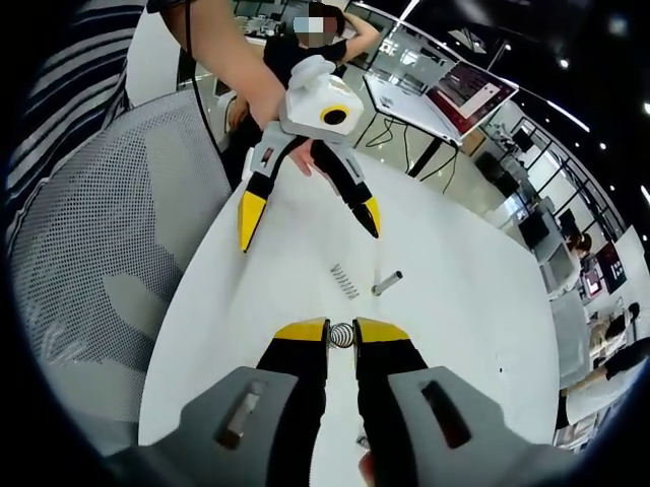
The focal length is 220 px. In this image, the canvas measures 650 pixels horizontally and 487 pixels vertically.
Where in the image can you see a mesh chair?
[92,255]

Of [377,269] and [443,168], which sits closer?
[377,269]

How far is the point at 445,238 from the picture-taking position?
47.4cm

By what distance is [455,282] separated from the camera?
39.4 centimetres

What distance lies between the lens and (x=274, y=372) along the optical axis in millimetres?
61

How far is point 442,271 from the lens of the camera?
0.398 metres

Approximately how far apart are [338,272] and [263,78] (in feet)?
0.922

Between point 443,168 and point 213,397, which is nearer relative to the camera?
point 213,397

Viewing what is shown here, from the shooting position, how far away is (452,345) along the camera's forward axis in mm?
294

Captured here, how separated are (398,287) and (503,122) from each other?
213.23 inches

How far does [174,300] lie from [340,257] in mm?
238

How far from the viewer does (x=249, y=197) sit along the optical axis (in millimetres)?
170

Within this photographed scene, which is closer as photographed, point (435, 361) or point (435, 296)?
point (435, 361)

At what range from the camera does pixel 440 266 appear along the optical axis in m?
0.403

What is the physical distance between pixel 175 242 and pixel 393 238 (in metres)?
0.357

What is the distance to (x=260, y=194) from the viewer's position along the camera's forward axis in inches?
6.90

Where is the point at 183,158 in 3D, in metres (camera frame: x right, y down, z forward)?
(-0.184, -0.093, 0.205)

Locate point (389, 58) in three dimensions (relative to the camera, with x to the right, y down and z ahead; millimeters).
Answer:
(1245, -3941, 3497)
